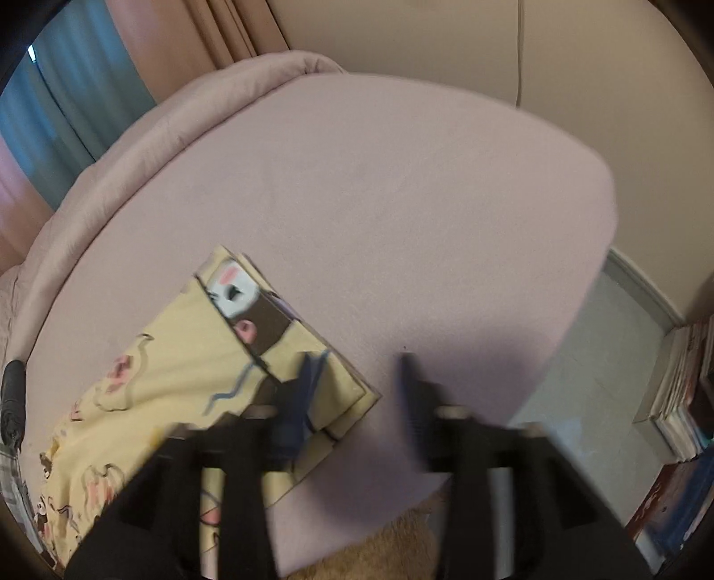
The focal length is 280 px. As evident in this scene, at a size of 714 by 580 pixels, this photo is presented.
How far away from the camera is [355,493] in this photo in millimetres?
100

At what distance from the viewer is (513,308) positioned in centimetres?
12.6

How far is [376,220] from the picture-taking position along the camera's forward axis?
0.576 ft

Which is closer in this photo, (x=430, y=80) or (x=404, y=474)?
(x=404, y=474)

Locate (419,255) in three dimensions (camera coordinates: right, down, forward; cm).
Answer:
(3.4, -2.0, 15.5)

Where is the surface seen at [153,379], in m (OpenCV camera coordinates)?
(-0.154, 0.067, 0.153)

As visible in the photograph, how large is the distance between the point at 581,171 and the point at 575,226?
0.271ft

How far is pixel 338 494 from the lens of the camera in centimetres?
10.1

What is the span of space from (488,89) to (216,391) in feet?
2.530

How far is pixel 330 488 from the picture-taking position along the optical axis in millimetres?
103

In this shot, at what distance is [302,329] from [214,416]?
0.075m

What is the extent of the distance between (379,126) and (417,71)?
0.599 meters

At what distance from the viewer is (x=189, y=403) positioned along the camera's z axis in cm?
13.7

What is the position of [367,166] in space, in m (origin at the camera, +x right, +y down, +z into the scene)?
(0.007, -0.102, 0.210)

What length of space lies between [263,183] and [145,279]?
0.535 feet

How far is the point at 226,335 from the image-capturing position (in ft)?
0.511

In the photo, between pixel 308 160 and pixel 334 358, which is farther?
pixel 308 160

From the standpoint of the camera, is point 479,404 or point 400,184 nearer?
point 479,404

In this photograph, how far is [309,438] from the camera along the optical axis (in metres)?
0.115

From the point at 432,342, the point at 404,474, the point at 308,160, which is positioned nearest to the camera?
the point at 404,474

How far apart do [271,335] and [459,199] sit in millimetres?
147

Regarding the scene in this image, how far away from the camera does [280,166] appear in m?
0.248

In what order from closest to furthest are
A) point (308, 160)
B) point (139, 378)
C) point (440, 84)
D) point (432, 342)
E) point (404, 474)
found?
point (404, 474) < point (432, 342) < point (139, 378) < point (308, 160) < point (440, 84)
